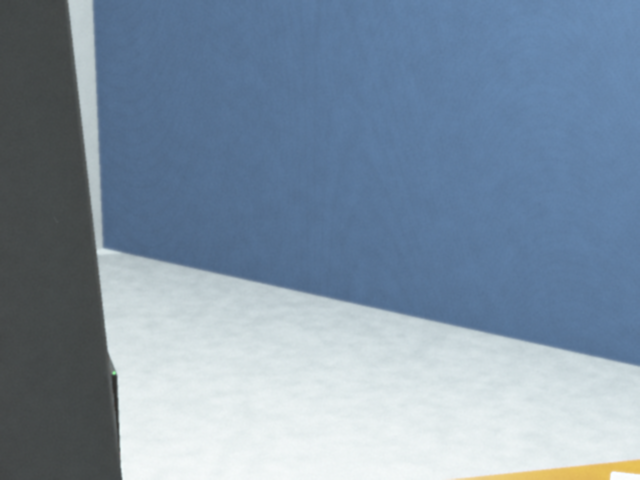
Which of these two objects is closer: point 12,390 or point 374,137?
point 12,390

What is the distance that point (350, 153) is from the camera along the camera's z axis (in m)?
4.478

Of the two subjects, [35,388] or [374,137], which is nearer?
[35,388]

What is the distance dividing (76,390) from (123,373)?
3.488 metres

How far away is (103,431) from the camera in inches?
18.22

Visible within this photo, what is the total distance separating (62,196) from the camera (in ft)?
1.460

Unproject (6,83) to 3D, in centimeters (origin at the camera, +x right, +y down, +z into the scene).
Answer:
(-10.8, -5.4, 43.0)

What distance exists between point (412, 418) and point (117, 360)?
1.033 m

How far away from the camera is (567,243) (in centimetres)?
401.6

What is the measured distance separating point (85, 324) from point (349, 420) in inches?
121.95

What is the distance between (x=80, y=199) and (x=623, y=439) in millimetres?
3116

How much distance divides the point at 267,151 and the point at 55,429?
4291 mm

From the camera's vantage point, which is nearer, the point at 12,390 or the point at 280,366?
the point at 12,390

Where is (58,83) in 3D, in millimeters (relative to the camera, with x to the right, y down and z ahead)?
(-94, -56, 446)

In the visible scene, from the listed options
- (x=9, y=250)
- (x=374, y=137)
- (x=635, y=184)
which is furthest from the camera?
(x=374, y=137)

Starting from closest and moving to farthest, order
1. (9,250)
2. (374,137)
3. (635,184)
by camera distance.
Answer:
(9,250), (635,184), (374,137)

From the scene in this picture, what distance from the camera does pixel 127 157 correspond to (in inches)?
204.27

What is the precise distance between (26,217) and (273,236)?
4.345 m

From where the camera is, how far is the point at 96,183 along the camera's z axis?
208.92 inches

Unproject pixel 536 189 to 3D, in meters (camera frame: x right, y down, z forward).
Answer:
(0.704, -0.164, 4.047)

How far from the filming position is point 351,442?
3360 millimetres

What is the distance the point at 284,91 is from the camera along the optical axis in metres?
4.609

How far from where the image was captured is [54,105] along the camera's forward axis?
443mm
